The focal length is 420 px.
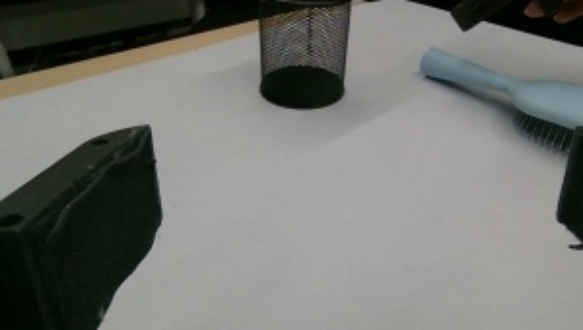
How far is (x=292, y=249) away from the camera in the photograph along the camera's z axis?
0.825ft

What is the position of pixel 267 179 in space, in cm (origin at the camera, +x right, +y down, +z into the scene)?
(-1.6, 1.0, 30.4)

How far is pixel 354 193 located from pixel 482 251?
9.0 centimetres

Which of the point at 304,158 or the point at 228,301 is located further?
the point at 304,158

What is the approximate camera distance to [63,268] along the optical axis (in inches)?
2.56

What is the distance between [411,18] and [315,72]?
33.5 cm

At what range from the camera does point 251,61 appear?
0.475m

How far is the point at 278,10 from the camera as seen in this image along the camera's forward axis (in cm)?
33.3

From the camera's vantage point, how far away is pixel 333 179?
11.94 inches

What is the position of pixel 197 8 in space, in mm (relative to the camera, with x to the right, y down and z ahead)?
(-389, -654, 1767)

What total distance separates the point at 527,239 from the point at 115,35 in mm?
1973

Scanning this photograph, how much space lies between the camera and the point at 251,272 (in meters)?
0.239

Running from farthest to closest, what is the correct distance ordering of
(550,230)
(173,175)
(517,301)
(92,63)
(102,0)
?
1. (102,0)
2. (92,63)
3. (173,175)
4. (550,230)
5. (517,301)

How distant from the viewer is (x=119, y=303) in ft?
0.737

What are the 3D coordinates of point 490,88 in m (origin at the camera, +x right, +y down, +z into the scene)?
(0.191, -0.073, 0.383)

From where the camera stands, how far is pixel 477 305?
0.217 meters

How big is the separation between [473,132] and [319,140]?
0.444ft

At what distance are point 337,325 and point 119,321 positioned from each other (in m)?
0.106

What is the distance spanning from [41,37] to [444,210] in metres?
1.648

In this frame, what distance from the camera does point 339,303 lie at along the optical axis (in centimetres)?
22.1

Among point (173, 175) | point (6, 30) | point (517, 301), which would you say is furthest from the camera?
point (6, 30)

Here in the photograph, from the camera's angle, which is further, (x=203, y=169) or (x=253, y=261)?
(x=203, y=169)

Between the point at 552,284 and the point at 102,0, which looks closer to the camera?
the point at 552,284
